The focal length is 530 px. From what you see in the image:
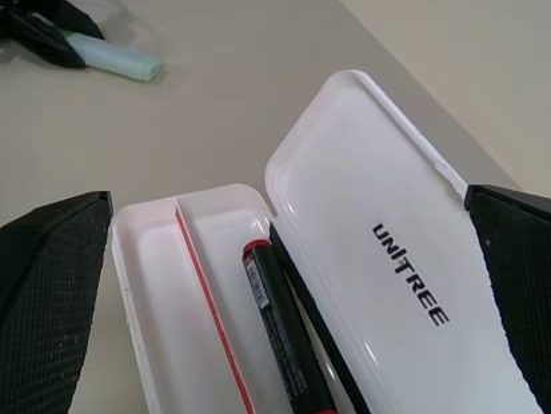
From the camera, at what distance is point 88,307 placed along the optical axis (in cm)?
8.8

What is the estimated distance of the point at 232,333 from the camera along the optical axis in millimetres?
257

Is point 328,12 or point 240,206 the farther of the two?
point 328,12

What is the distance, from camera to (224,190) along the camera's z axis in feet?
1.002

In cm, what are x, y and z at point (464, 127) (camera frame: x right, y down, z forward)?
(14.2, -6.0, 39.9)

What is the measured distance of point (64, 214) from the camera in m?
0.081

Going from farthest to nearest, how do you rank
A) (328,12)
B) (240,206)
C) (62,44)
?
(328,12), (62,44), (240,206)

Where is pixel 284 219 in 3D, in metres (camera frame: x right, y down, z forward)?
(0.005, 0.007, 0.284)

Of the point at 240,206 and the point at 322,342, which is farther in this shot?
the point at 240,206

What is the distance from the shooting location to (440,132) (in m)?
0.395

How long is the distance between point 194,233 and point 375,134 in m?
0.116

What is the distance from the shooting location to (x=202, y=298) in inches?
10.80

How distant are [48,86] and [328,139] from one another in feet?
0.788

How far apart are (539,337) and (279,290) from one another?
17.9 centimetres

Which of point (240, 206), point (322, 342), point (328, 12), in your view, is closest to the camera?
point (322, 342)

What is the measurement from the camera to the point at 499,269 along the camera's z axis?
9.4 centimetres

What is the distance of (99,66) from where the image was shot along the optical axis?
16.01 inches

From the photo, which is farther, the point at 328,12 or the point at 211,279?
the point at 328,12

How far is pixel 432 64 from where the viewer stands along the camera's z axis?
1.485 feet

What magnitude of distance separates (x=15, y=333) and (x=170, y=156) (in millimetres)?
300

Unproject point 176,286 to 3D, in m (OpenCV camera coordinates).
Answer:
(-0.052, 0.042, 0.281)

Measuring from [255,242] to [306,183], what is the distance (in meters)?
0.041

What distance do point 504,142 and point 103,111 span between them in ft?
0.969
